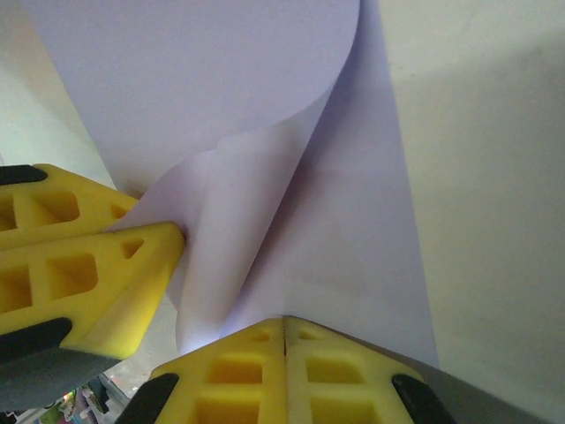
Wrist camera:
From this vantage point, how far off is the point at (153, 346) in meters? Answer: 0.186 m.
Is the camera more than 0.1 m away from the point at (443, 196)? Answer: Nope.
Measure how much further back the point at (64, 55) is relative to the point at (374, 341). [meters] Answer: 0.037 m.
